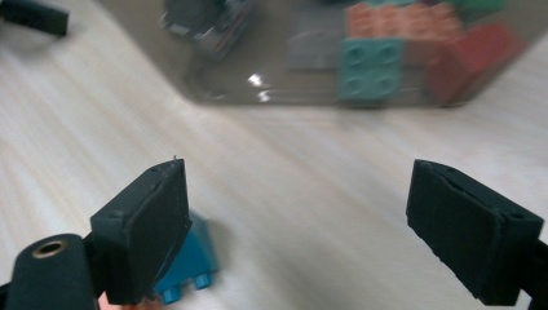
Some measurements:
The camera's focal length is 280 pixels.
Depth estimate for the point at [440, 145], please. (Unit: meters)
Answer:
0.156
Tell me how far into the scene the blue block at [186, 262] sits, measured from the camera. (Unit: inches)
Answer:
4.9
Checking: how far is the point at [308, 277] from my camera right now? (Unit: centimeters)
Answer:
13.6
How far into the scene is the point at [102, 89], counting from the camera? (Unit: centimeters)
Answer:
21.1
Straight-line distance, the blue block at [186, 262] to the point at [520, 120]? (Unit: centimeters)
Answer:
19.3
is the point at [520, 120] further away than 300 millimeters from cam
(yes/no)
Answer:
no
